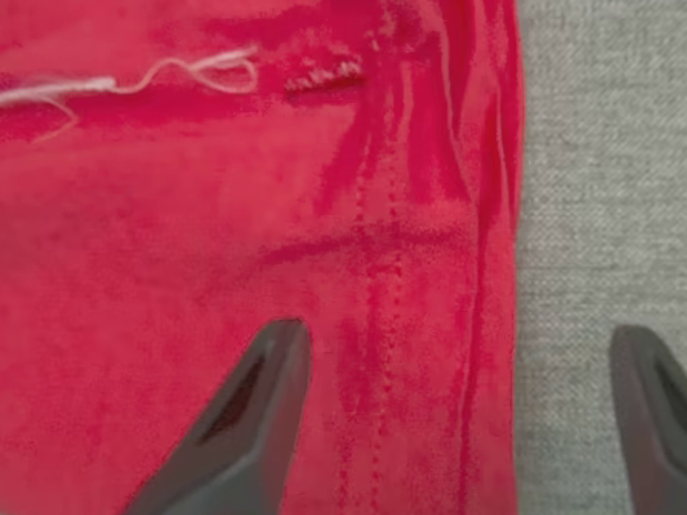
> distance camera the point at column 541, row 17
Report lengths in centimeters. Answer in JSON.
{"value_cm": 12.5}
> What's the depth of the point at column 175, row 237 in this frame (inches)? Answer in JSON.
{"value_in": 5.3}
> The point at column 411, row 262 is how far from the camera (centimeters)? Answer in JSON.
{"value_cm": 12.2}
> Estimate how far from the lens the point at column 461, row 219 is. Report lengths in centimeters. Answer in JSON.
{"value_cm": 11.9}
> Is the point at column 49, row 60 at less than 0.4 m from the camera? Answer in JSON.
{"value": true}
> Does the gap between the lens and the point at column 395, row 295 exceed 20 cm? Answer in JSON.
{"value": false}
